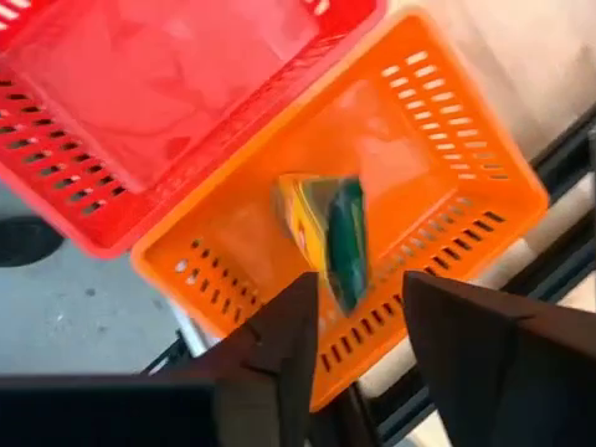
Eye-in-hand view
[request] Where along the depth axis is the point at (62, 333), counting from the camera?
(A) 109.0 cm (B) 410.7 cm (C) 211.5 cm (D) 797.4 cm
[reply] (A) 109.0 cm
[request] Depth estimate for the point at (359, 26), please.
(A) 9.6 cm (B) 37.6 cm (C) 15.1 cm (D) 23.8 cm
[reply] (C) 15.1 cm
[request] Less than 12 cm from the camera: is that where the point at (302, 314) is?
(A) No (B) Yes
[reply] (B) Yes
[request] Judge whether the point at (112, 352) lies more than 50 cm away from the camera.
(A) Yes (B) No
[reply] (A) Yes
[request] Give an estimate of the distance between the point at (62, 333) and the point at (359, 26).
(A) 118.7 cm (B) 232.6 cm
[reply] (A) 118.7 cm
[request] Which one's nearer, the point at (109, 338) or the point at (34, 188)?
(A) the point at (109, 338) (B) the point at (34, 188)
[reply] (B) the point at (34, 188)
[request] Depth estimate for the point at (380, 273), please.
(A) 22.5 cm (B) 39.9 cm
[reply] (A) 22.5 cm
